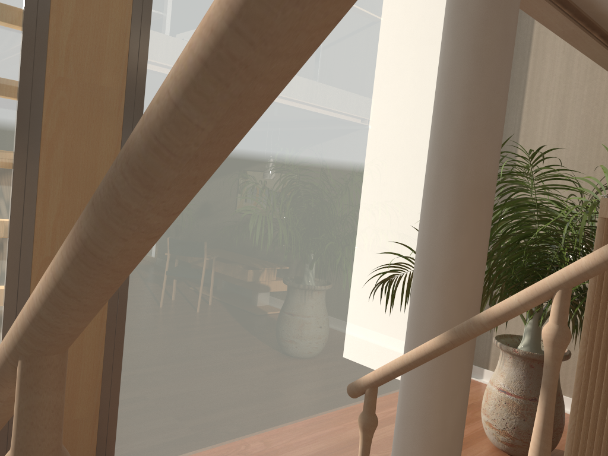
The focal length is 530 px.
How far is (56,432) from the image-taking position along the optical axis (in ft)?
1.19

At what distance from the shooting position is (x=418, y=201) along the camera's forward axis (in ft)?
14.1

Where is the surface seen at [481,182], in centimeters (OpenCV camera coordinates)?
(49, -12, 144)

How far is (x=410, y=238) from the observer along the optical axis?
14.1 ft

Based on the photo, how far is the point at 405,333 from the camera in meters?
4.40

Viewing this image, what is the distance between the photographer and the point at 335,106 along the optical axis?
3520 millimetres

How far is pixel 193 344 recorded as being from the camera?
298 centimetres

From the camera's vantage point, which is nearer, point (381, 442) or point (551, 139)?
point (381, 442)

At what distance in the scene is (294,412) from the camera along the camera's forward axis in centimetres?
361

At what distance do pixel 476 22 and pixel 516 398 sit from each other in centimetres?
268

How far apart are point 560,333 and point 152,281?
86.1 inches

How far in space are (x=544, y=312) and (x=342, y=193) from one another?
1495mm

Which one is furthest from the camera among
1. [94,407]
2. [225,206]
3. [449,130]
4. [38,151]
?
[225,206]

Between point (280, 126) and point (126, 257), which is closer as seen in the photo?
point (126, 257)

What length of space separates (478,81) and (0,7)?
1.91 meters

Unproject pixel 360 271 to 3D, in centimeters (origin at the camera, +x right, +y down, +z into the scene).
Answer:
(42, 32, 391)

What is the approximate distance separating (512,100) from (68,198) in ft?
13.0

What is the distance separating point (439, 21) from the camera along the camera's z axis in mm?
4200

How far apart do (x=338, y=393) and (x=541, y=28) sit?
3.56 metres

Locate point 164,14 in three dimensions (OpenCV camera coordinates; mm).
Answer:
(-697, -1064, 2624)

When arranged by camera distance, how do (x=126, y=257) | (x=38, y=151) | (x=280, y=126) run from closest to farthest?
(x=126, y=257) → (x=38, y=151) → (x=280, y=126)

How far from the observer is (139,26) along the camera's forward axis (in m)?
2.53

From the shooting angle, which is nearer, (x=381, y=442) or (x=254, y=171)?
(x=254, y=171)
